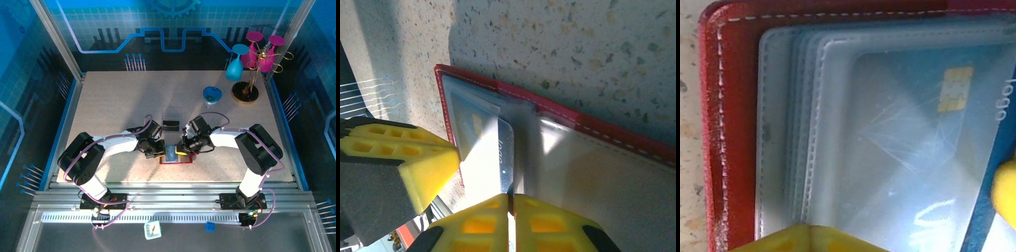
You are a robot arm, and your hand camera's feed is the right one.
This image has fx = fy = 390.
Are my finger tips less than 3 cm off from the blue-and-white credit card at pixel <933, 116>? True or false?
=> False
